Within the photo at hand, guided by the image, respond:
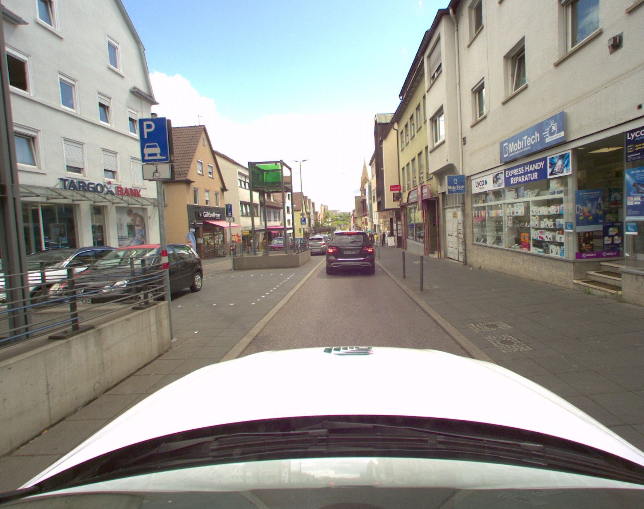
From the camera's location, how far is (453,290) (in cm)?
720

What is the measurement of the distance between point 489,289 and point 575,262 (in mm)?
1777

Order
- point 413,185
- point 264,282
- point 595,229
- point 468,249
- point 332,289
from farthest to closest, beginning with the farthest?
point 413,185
point 468,249
point 264,282
point 332,289
point 595,229

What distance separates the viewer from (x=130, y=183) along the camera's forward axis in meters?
18.0

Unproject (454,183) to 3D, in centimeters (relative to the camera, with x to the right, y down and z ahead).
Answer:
(498, -263, 1064)

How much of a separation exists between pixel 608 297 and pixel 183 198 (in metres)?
25.3

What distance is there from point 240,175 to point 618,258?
3599 cm

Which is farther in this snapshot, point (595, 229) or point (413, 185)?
point (413, 185)

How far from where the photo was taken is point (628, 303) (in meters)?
4.59

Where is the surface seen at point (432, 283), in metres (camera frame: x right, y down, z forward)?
(3.22, 0.82, 8.43)

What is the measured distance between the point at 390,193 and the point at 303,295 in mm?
21240

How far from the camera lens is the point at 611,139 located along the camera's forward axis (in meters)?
5.05

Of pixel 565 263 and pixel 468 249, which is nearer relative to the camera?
pixel 565 263

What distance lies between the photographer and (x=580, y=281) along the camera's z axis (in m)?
5.66

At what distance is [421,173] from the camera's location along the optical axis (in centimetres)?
1743

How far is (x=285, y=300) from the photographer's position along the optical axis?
7151mm

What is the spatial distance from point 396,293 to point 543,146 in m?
4.80

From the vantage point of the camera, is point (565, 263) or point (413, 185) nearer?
point (565, 263)

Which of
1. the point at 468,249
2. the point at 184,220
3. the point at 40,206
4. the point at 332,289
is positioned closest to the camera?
the point at 332,289

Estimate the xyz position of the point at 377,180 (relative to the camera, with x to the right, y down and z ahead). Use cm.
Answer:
(601, -770, 3082)

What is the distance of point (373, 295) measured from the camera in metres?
7.51

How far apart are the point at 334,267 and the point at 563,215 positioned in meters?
7.63

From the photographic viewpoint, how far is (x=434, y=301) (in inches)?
253
